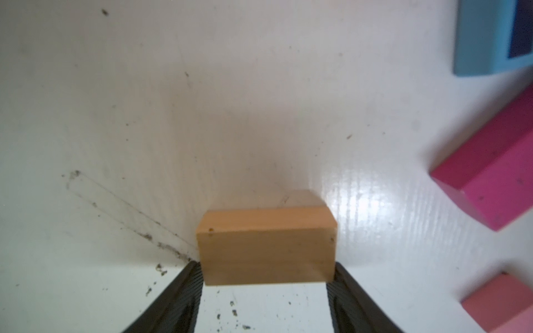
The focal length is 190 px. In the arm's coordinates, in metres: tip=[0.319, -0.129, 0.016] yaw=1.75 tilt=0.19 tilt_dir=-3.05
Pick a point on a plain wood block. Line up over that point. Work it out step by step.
Plain wood block: at (258, 245)
Where the gripper would land: (266, 270)
Error right in the image ≈ -0.003 m
Error up in the image ≈ 0.022 m
Image right, in the arm's axes = (cos(yaw), sin(yaw)) = (cos(1.75), sin(1.75)) = (-0.178, 0.984)
Image up, in the arm's axes = (-sin(yaw), cos(yaw)) = (-0.984, -0.178)
Move = error right × image right + error up × image up = -0.003 × (-0.178, 0.984) + 0.022 × (-0.984, -0.178) = (-0.021, -0.007) m
Goal = tip + move = (0.319, -0.129) + (-0.021, -0.007) = (0.298, -0.136) m
Length of the move = √((-0.021)² + (-0.007)²) = 0.022 m
Lined up before moving (within 0.02 m)? 0.022 ≥ 0.02, so no
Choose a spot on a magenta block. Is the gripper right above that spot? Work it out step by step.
Magenta block: at (484, 177)
Where the gripper would land: (266, 270)
Error right in the image ≈ 0.078 m
Error up in the image ≈ 0.052 m
Image right, in the arm's axes = (cos(yaw), sin(yaw)) = (cos(1.75), sin(1.75)) = (-0.178, 0.984)
Image up, in the arm's axes = (-sin(yaw), cos(yaw)) = (-0.984, -0.178)
Move = error right × image right + error up × image up = 0.078 × (-0.178, 0.984) + 0.052 × (-0.984, -0.178) = (-0.065, 0.067) m
Goal = tip + move = (0.319, -0.129) + (-0.065, 0.067) = (0.254, -0.062) m
Length of the move = √((-0.065)² + 0.067²) = 0.093 m
Lined up (within 0.02 m)? 0.093 ≥ 0.02, so no
